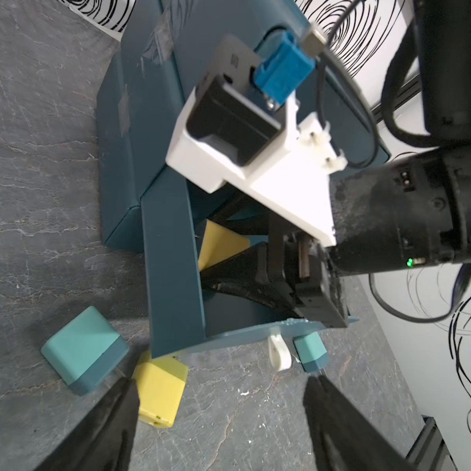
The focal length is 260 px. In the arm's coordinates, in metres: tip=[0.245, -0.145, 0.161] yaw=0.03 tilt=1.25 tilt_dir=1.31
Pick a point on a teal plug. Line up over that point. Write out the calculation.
Teal plug: at (83, 351)
Where the gripper would land: (75, 424)
Offset right in the image ≈ -0.016 m (as if seen from straight overhead; perspective puts the point's pixel right of the landing spot)
Offset up in the image ≈ 0.038 m
Image right, in the arm's axes = (cos(yaw), sin(yaw)) = (cos(0.03), sin(0.03)) = (1.000, 0.030)
Image up, in the arm's axes = (-sin(yaw), cos(yaw)) = (-0.030, 1.000)
Move = offset right × image right + offset up × image up = -0.016 × (1.000, 0.030) + 0.038 × (-0.030, 1.000) = (-0.017, 0.038) m
New position = tip + move = (0.245, -0.145) + (-0.017, 0.038) = (0.228, -0.107) m
Length of the move = √((-0.017)² + 0.038²) = 0.042 m
Lined up already (within 0.02 m)? 0.042 ≥ 0.02, so no
